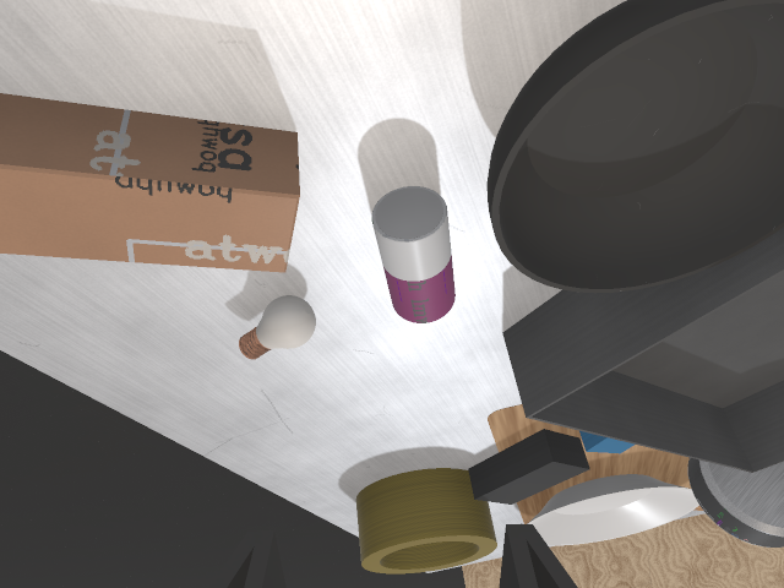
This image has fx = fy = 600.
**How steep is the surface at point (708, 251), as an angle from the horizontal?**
86 deg

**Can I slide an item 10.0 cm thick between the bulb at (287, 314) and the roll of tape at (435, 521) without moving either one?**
yes

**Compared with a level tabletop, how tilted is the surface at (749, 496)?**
90 deg

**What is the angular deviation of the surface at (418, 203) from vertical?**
0 deg

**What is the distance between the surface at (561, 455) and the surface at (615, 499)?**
19.0 cm

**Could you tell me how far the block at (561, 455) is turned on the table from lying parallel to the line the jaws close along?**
51 deg

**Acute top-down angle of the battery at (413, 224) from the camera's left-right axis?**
82 deg

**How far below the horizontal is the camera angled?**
36 deg

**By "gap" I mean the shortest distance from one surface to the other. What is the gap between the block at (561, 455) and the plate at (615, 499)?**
5.0 cm

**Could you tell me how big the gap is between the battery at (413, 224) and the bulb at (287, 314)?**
3.3 cm

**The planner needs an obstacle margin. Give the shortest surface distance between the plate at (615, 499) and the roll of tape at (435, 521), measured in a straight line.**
4.8 cm

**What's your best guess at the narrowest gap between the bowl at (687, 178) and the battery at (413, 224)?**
1.6 cm

